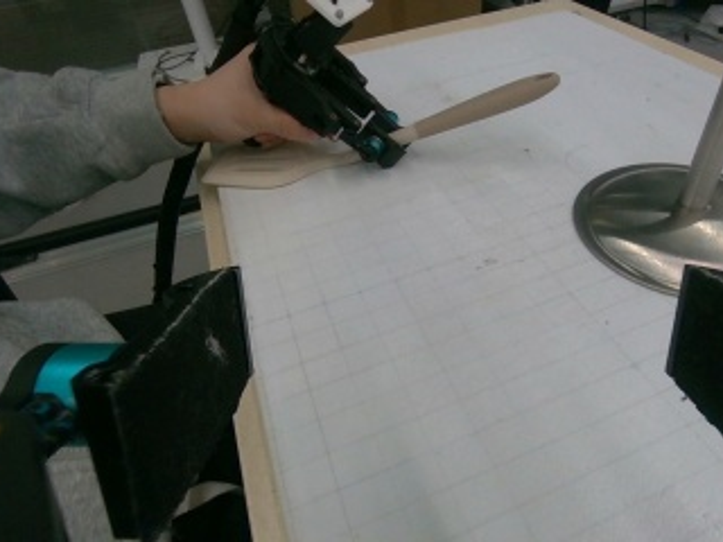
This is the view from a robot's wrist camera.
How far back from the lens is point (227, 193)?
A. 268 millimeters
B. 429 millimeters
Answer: B.
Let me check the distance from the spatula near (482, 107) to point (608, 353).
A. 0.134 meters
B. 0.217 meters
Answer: B.
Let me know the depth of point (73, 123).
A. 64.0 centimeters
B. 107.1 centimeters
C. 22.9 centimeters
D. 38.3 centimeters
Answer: D.
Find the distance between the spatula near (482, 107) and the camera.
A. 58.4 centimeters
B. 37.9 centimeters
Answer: B.
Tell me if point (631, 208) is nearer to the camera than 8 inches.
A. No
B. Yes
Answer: A.
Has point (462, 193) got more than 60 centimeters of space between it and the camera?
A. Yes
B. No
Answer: B.
